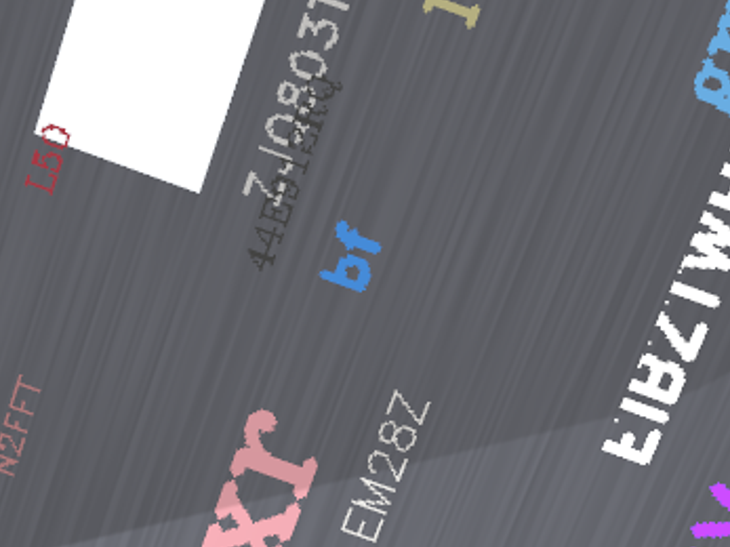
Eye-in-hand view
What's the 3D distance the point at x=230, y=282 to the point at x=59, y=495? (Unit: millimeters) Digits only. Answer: 53
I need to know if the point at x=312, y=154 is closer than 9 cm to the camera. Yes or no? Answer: No
